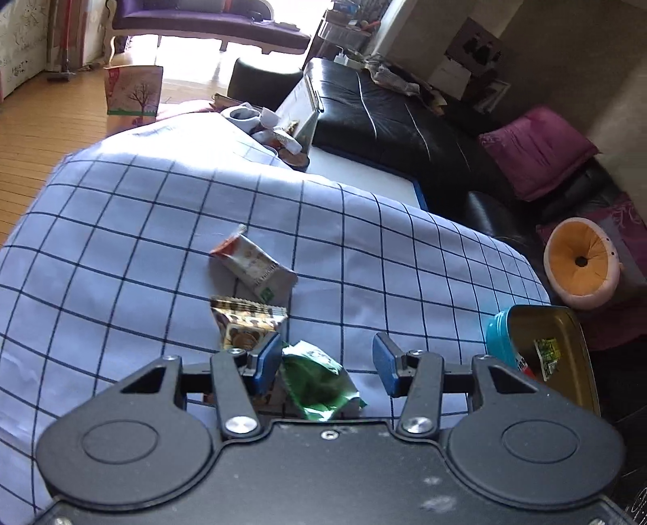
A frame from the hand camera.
1. How much farther away does the black sofa near 404,129 sit than the tin near 497,331? No need to be exact.
roughly 0.86 m
2. Which is closer to the camera if you compare the brown-and-gold packet near 243,323 and the green snack packet near 320,376?
the green snack packet
3. Tell me how far into the scene the white-and-orange packet near 255,269 sits, measured from the camera. No need to be exact.
roughly 0.21 m
4. Tell me the distance from the viewpoint to the paper bag near 134,93. No need to be exact.
roughly 0.46 m
5. Which one is closer up, the surface at 436,38 or the surface at 432,258?
the surface at 432,258
6. I'd like the distance from the camera to the surface at 435,122. No need to be exact.
roughly 1.32 m
7. Please tell me the depth of the surface at 337,22 as seen from the camera. No need to be exact.
roughly 1.53 m
8. depth of the surface at 256,265
No need to be exact.
roughly 0.21 m
